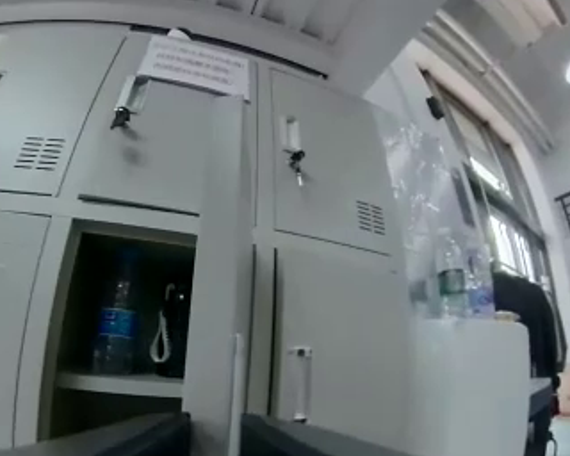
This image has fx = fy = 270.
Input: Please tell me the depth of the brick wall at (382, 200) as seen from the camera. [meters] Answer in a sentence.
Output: I can't spot any brick wall.
Input: door visible?
Output: Yes.
Input: Between the spot at (417, 180) and the spot at (230, 332), what's closest to the camera? Tell me briefly.
Output: the spot at (230, 332)
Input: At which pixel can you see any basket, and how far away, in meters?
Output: No basket in view, so I can't say.
